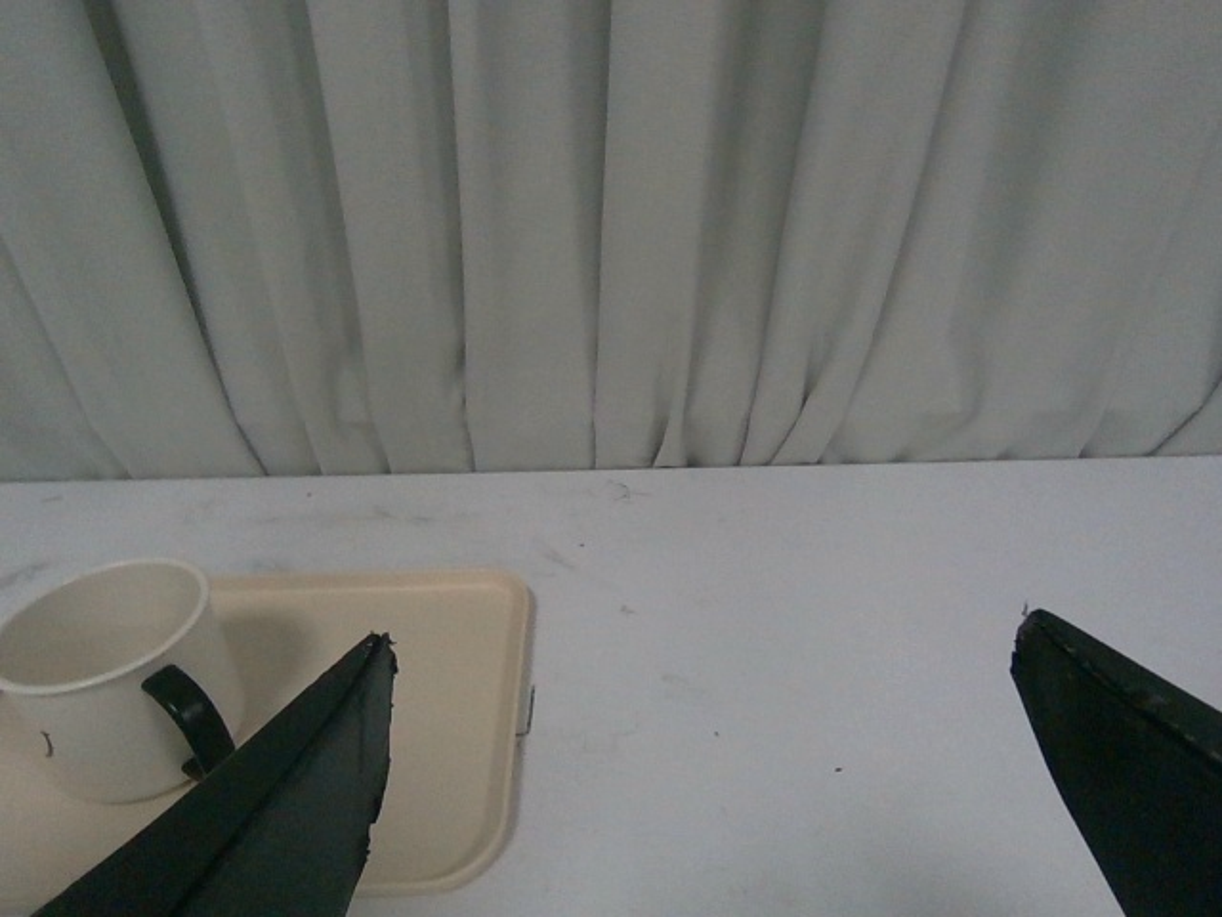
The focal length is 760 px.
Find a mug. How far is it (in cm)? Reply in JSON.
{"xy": [117, 707], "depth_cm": 33.5}
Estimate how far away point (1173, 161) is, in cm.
48.4
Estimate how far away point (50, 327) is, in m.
0.54
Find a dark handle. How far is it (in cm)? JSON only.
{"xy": [193, 711], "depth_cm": 33.5}
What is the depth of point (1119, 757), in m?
0.08
